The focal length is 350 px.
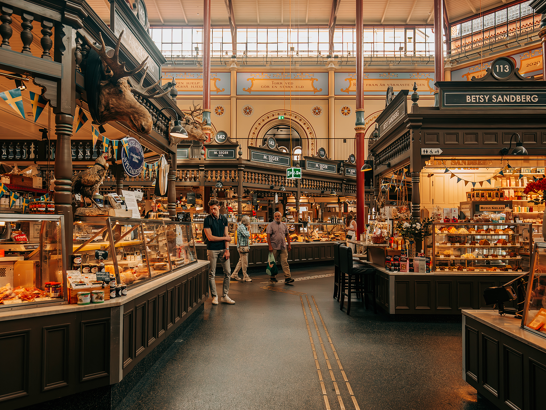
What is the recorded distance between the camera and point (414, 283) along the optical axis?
530cm

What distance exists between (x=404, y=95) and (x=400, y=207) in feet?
8.34

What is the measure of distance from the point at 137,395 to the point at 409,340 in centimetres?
321

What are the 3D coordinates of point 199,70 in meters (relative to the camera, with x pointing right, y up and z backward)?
(-3.65, 6.67, -17.46)

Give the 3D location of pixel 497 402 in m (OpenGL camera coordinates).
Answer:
(1.63, -1.43, -2.54)

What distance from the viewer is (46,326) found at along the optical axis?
2.48 metres

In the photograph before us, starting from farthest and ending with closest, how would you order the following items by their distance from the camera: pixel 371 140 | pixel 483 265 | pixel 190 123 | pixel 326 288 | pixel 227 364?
pixel 371 140 → pixel 326 288 → pixel 190 123 → pixel 483 265 → pixel 227 364

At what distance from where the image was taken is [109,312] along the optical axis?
8.99 ft

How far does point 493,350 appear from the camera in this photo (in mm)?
2623

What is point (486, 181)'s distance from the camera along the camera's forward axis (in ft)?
30.0

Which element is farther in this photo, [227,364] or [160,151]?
[160,151]

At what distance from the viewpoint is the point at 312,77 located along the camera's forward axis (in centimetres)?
1746

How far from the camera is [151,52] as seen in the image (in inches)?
223

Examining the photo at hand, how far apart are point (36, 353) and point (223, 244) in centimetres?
379

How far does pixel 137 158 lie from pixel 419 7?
687 inches

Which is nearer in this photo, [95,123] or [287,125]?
[95,123]

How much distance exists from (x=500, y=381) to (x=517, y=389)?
171mm

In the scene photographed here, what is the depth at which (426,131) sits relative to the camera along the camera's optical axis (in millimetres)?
5822

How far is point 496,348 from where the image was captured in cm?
258

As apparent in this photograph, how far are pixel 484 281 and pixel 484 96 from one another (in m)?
3.01

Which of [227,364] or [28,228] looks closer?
[28,228]

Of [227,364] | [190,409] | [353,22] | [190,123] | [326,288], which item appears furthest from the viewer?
[353,22]

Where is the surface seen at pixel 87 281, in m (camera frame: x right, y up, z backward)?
(-1.46, -0.60, -2.78)
